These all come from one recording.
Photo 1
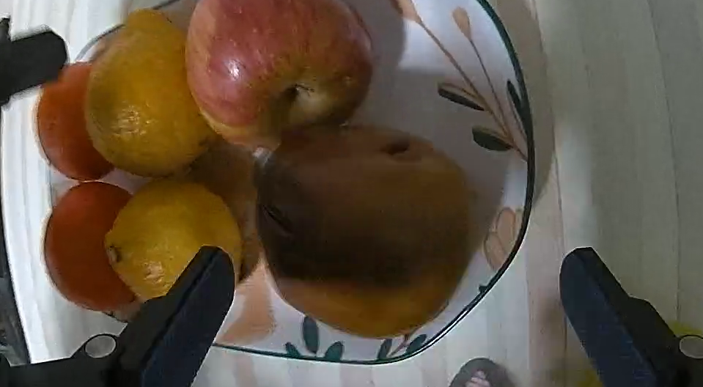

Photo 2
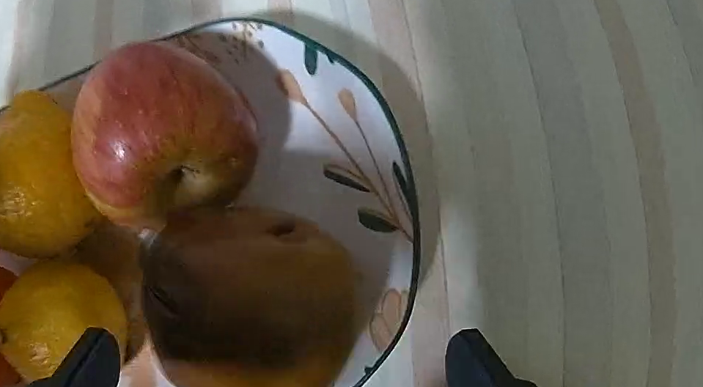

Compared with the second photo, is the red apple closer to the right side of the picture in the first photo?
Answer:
Yes
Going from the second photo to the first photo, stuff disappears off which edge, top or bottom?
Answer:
Top
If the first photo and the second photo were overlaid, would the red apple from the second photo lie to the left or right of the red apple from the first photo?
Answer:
Left
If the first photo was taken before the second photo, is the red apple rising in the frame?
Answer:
No
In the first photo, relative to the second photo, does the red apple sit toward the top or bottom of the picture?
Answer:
Top
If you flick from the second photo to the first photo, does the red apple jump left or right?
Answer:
Right
